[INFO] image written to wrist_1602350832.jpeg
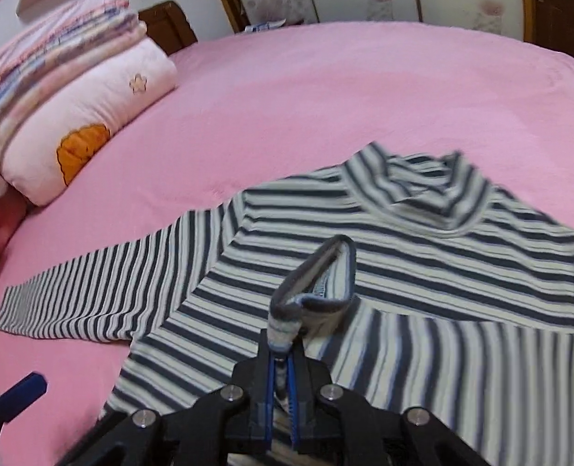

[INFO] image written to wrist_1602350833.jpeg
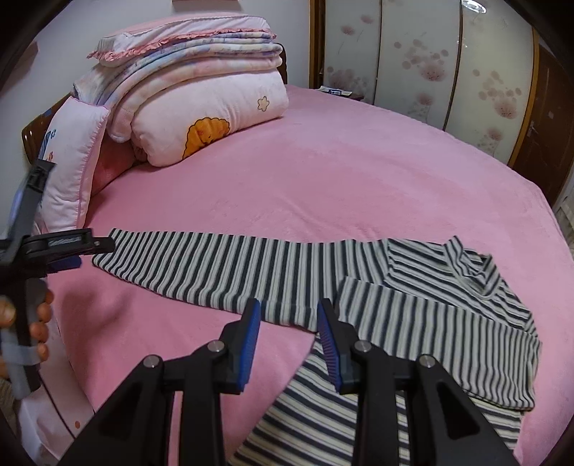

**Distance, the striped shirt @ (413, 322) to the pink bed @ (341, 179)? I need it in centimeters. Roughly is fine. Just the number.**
36

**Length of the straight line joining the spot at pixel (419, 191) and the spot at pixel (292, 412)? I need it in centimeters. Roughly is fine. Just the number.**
54

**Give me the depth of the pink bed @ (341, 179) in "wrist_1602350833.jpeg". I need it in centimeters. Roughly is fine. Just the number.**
49

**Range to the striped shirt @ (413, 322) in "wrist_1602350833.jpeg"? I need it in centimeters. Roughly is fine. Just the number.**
25

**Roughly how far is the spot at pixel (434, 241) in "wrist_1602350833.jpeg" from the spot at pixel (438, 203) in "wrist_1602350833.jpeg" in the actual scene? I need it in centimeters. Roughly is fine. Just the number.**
16

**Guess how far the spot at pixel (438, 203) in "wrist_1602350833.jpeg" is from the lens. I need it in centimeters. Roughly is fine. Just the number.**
45

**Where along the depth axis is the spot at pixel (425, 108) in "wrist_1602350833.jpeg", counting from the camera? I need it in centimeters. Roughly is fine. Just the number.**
136

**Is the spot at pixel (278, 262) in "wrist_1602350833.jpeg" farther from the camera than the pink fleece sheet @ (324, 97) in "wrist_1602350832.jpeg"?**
No.

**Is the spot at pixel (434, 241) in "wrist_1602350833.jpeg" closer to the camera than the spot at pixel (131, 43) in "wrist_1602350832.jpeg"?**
Yes.

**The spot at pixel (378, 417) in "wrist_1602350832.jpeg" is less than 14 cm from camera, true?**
Yes.

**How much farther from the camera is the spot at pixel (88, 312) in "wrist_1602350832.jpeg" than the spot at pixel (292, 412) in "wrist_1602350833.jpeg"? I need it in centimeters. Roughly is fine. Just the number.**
8

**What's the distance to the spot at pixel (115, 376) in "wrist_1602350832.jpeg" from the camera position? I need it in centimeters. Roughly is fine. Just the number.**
21

